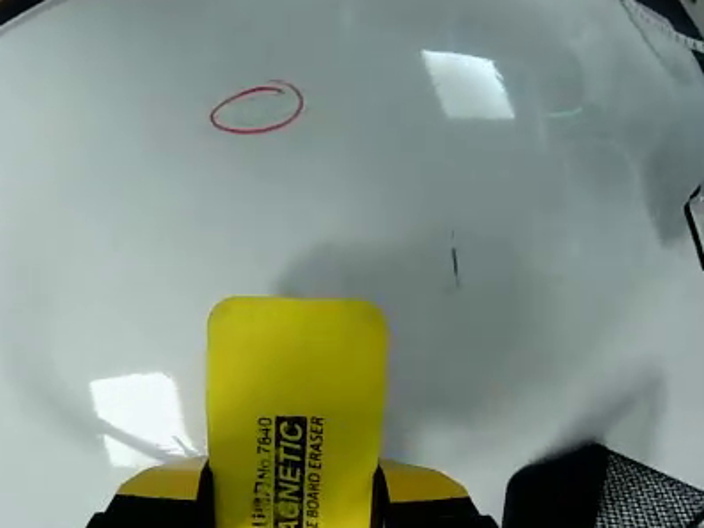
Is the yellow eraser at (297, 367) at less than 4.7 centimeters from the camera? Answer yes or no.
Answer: no
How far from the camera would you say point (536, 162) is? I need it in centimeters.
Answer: 17.8 centimeters
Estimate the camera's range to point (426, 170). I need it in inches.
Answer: 6.6 inches
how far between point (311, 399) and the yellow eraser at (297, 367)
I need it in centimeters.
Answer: 0.9 centimeters
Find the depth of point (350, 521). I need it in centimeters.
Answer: 8.2 centimeters
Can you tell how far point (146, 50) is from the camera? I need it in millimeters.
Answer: 156 millimeters
